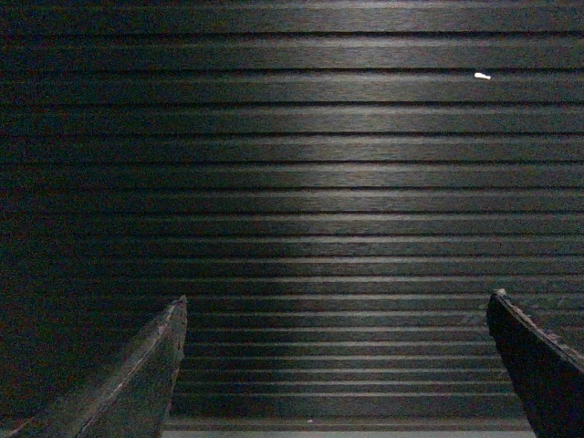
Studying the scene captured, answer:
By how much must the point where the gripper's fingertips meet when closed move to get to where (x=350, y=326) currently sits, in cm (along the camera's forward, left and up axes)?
(27.8, -4.5, -8.1)

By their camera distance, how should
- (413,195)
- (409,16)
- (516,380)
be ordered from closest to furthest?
(516,380) < (409,16) < (413,195)

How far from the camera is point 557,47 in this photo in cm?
24.8

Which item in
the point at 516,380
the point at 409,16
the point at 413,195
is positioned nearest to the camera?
the point at 516,380

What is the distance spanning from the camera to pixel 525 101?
0.867 feet

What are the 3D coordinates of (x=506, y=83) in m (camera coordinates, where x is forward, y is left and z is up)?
(0.259, -0.148, 0.102)

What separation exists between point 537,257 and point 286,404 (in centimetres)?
32.0

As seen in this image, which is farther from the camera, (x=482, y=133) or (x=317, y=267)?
(x=317, y=267)

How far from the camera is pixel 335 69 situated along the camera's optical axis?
10.11 inches

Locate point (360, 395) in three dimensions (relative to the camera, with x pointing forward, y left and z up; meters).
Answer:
(0.432, -0.074, -0.201)

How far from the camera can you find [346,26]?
0.243 m

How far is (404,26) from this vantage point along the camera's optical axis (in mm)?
243

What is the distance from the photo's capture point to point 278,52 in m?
0.250

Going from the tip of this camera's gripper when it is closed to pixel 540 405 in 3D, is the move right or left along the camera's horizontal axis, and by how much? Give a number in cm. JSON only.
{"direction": "right", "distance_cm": 4.3}

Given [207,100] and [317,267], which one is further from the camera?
[317,267]

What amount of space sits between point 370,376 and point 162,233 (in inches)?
10.95

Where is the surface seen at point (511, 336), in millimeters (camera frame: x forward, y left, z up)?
(87, -51, -26)

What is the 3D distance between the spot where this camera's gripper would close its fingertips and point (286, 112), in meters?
0.199

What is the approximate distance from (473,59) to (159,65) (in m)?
0.218

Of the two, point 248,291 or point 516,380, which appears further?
point 248,291

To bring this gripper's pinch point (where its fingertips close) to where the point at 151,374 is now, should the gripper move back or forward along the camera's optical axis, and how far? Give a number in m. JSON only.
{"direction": "back", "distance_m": 0.023}

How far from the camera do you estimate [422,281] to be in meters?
0.349

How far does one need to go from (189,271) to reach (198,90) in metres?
0.164

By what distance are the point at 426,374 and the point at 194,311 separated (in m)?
0.268

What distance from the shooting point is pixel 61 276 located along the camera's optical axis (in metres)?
0.337

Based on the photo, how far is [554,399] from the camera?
0.247 feet

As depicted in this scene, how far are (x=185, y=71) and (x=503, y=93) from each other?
227 mm
